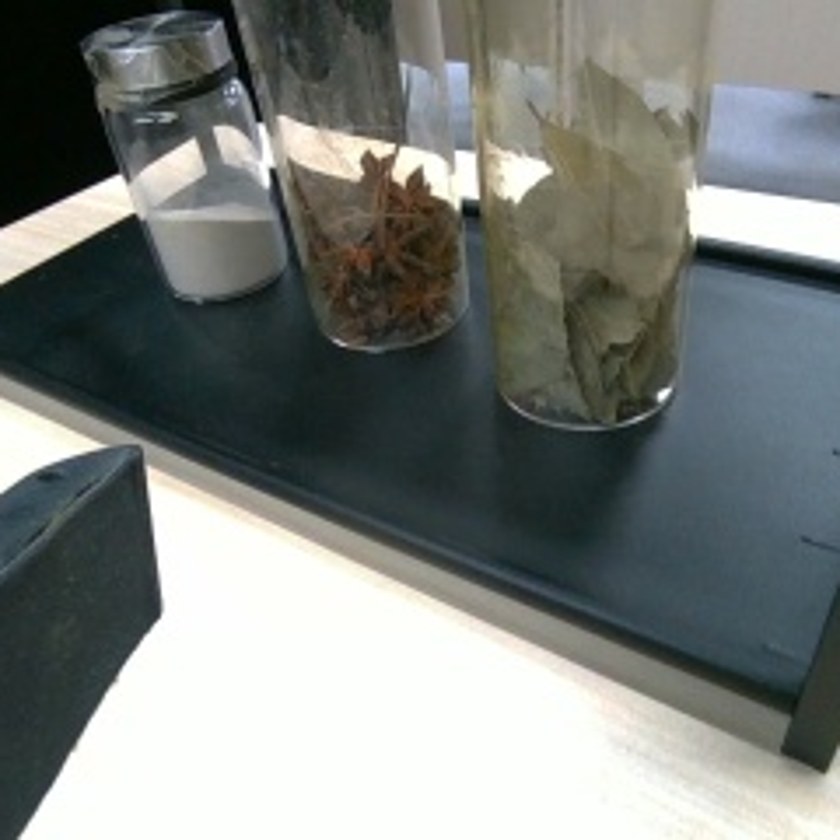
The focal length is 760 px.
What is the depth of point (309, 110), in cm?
24.4
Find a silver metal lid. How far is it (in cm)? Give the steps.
Location: (159, 50)
Edges: (88, 65), (225, 37)
Span in the image = sqrt((225 - 88)**2 + (65 - 37)**2) = 140 px
Actual span ~ 5.2 cm
Depth = focal length * actual span / span in the image = 760 * 5.2 / 140 = 28.2 cm
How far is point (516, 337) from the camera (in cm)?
24.4
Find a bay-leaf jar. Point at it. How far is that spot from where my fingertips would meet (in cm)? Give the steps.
Where the fingertips would meet: pixel (503, 464), depth ~ 11.2 cm
Bay-leaf jar: pixel (589, 78), depth ~ 18.4 cm
Ahead = object depth - fingertip depth = 18.4 - 11.2 = 7.2 cm
Right of the fingertips ~ 2.7 cm
Down from the fingertips ~ -8.9 cm
Distance = sqrt(ahead**2 + right**2 + down**2) = sqrt(7.2**2 + 2.7**2 + (-8.9)**2) = 11.8 cm
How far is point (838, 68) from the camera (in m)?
1.329
